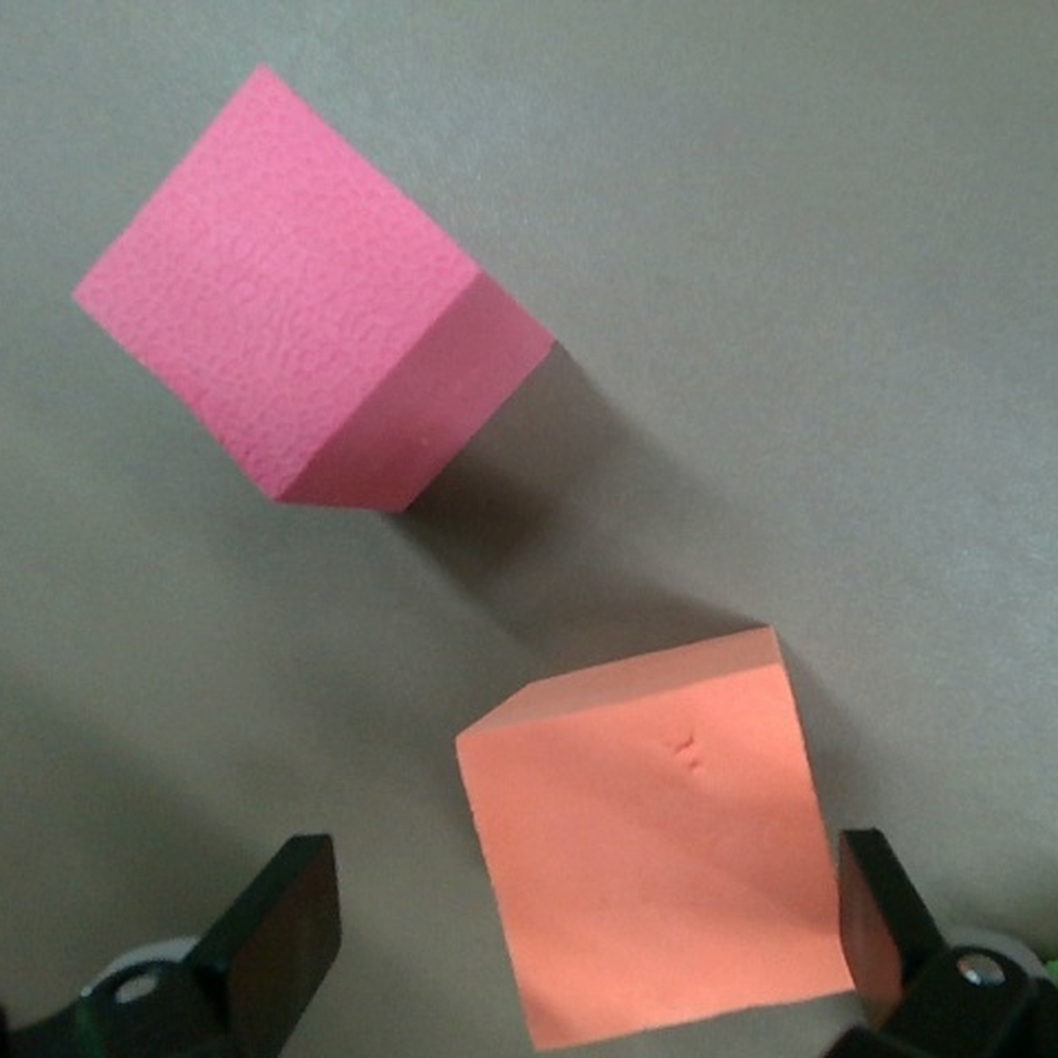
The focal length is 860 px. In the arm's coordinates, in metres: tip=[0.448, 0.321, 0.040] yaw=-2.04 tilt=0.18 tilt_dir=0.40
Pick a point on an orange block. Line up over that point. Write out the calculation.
Orange block: at (644, 803)
Where the gripper would land: (590, 843)
Error right in the image ≈ 0.012 m
Error up in the image ≈ 0.011 m
Image right, in the arm's axes = (cos(yaw), sin(yaw)) = (cos(-2.04), sin(-2.04)) = (-0.452, -0.892)
Image up, in the arm's axes = (-sin(yaw), cos(yaw)) = (0.892, -0.452)
Move = error right * image right + error up * image up = 0.012 * (-0.452, -0.892) + 0.011 * (0.892, -0.452) = (0.004, -0.016) m
New position = tip + move = (0.448, 0.321) + (0.004, -0.016) = (0.452, 0.305) m
Distance to move = sqrt(0.004^2 + (-0.016)^2) = 0.016 m
Lined up to begin with (within 0.02 m)? 0.016 < 0.02, so yes
